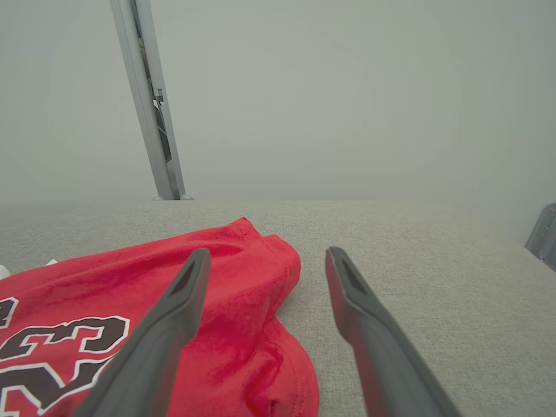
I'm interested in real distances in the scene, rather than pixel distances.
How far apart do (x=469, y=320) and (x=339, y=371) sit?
0.12 m

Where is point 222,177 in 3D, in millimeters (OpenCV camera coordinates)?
(-146, -80, 750)

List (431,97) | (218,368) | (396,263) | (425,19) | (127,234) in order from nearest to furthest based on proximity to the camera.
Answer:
(218,368) < (396,263) < (127,234) < (425,19) < (431,97)

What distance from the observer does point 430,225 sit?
15.03 inches

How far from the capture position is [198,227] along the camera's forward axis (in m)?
0.36

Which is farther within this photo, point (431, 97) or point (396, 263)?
point (431, 97)

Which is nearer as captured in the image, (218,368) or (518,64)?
(218,368)

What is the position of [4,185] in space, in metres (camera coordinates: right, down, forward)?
(-0.765, -0.066, 0.752)

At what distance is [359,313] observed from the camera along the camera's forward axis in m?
0.08

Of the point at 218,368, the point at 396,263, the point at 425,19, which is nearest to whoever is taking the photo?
the point at 218,368

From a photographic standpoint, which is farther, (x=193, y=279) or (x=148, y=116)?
(x=148, y=116)

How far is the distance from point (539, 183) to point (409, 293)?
2.342 feet

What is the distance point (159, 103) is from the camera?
67.2 cm

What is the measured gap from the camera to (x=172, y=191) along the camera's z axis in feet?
2.55

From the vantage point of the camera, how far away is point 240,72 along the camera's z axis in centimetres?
63.6

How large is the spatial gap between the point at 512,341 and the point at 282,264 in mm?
188

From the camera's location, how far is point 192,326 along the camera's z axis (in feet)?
0.26

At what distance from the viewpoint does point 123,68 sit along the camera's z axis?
62.9cm

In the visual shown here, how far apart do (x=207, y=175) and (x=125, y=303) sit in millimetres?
570

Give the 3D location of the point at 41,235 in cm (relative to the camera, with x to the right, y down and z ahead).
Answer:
(-29.9, 3.3, 34.1)

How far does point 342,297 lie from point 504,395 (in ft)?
0.61

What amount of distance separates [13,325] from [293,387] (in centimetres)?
20.2

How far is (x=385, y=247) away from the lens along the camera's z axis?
326mm
